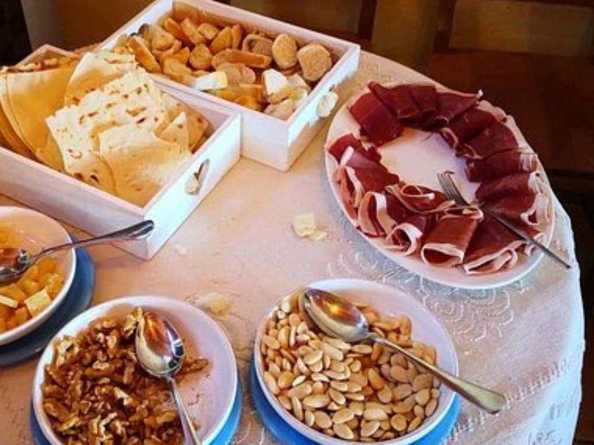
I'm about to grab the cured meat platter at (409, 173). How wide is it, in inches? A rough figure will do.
~11in
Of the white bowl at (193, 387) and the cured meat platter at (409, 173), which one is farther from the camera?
the cured meat platter
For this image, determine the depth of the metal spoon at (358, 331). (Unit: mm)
~1108mm
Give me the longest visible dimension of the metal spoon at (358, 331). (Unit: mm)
~216mm
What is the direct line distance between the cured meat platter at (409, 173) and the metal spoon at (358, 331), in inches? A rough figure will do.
~11in
